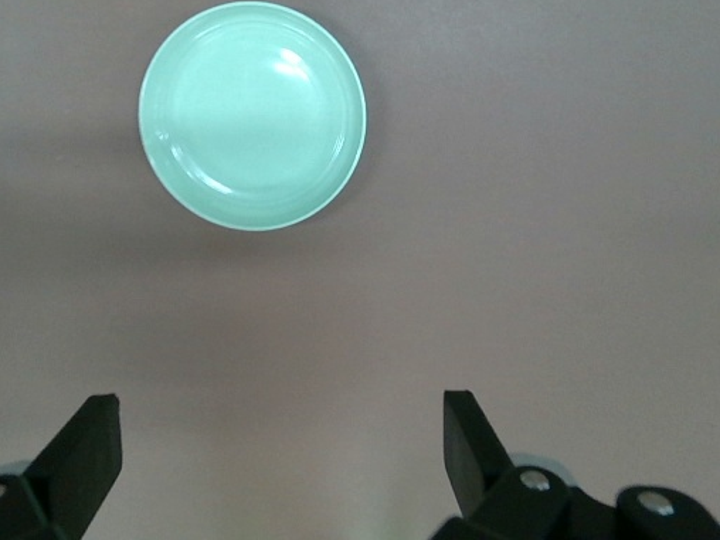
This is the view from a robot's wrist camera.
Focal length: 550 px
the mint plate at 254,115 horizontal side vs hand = left
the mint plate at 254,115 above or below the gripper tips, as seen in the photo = above
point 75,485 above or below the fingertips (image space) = below
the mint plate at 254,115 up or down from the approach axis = up
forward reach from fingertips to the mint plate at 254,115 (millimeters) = 347
